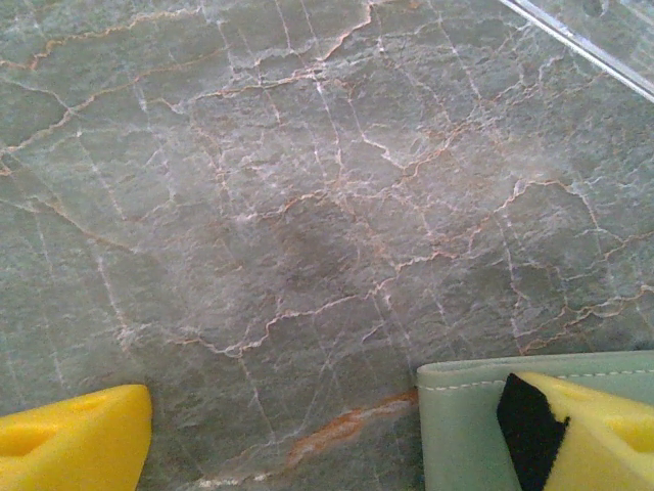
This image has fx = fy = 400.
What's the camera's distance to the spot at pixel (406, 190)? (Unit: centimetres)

The depth is 10.1 cm.

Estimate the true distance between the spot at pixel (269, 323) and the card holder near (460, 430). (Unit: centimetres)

Around 5.2 cm, point to point.

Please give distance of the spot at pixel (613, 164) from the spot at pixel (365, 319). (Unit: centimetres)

7.8 cm

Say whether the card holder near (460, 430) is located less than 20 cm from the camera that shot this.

Yes.

